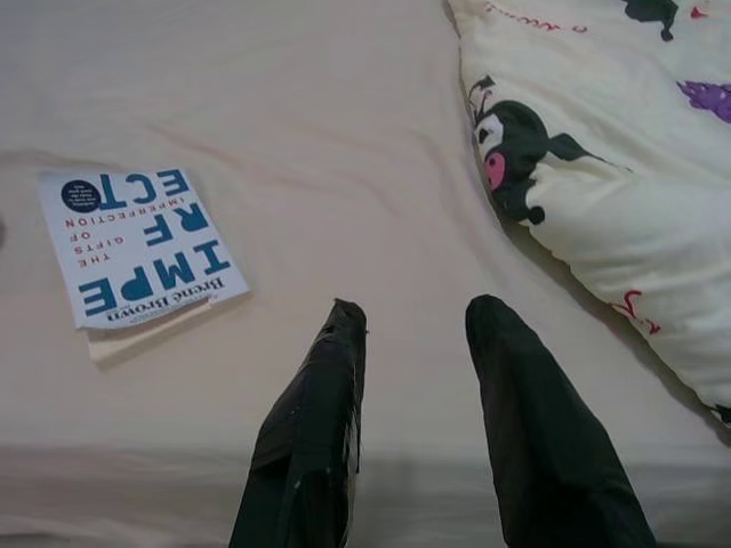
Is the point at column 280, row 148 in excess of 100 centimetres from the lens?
No.
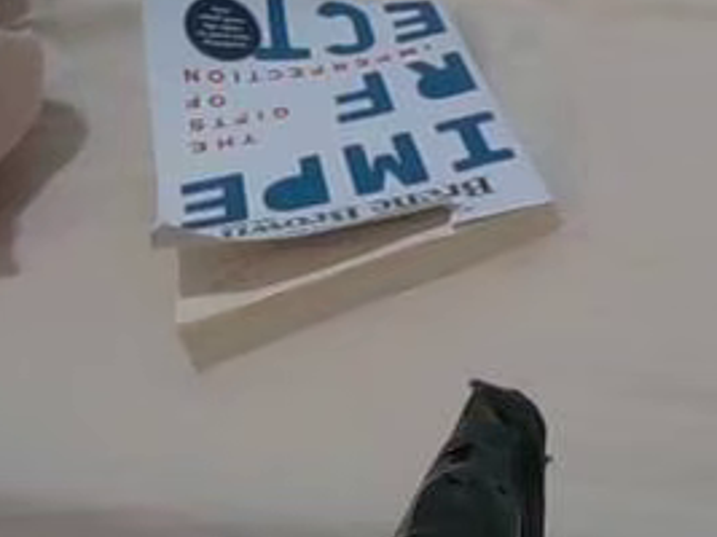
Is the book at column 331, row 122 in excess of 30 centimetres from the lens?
Yes.
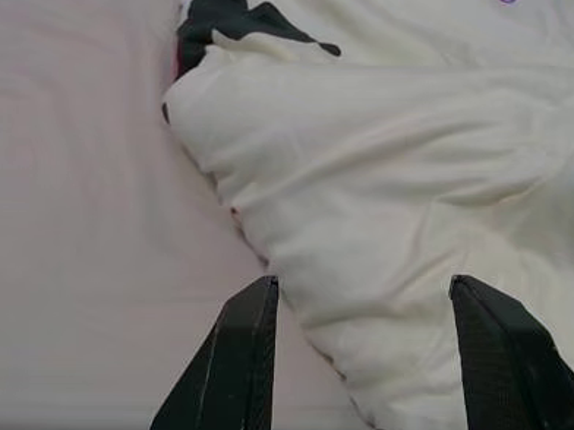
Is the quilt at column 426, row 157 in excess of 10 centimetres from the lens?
Yes.
